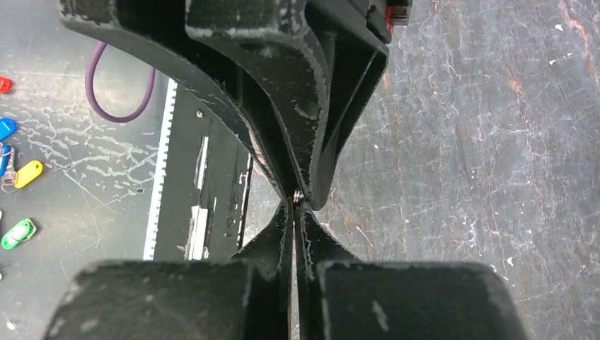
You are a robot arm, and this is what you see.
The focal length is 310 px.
What depth would a depth sensor at the camera report for pixel (135, 76)? In mm, please. Roughly is fine.
422 mm
I want to know how far pixel (267, 195) is from pixel (425, 55). In mm, please. Roughly is fine.
282 mm
What's the length of the vector from pixel (418, 117) to pixel (538, 224)? In mm, please. Roughly is fine.
206 mm
